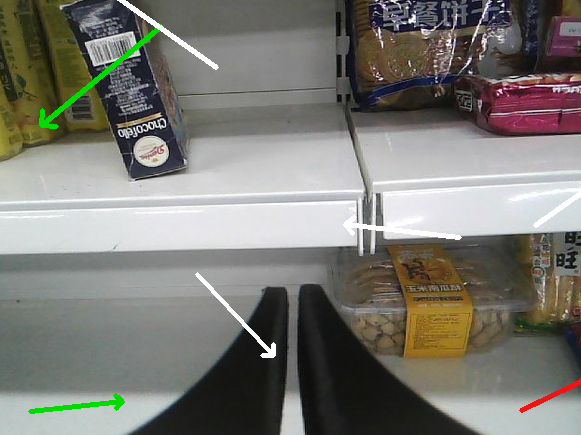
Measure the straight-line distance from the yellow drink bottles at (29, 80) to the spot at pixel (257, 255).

379 millimeters

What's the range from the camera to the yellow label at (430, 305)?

526 millimeters

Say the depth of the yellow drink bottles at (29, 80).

442 millimeters

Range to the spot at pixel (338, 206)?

284 millimeters

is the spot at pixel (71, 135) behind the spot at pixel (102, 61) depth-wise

Yes

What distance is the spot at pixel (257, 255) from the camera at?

700 millimeters

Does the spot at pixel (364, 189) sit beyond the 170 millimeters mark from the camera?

Yes

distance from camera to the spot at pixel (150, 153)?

327 millimeters

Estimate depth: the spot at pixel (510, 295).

538 millimeters

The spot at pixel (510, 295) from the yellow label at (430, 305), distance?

97 millimeters

